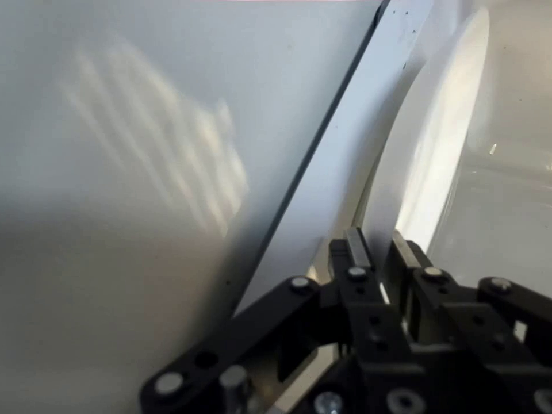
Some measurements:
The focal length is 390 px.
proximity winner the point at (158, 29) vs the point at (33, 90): the point at (33, 90)
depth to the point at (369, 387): 7.2 cm
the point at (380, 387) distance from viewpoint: 7.2 cm
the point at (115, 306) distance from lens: 15.5 cm
